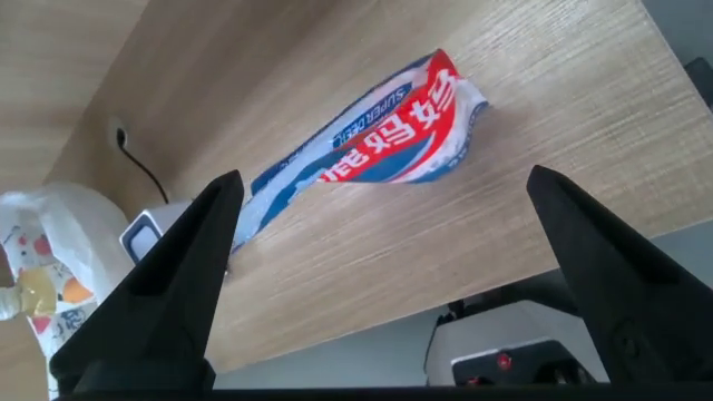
Measured from the camera, the point at x=166, y=208 is 40 cm away.
By my estimate, the point at x=49, y=315 is 46 cm from the camera.
The point at x=218, y=167 sits 37 cm from the camera.
The real-world distance between the point at x=49, y=315 and the point at x=166, y=208 is approximately 23 cm.
